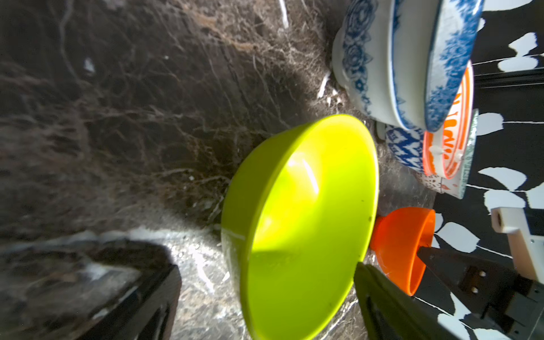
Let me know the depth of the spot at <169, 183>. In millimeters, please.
94 millimeters.
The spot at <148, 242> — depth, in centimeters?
9.2 centimeters.
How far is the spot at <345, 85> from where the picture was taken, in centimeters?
14.3 centimeters.
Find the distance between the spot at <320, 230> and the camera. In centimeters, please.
14.9 centimeters.
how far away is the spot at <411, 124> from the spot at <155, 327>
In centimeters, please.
17.3 centimeters.
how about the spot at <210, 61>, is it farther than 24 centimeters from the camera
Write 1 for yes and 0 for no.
0
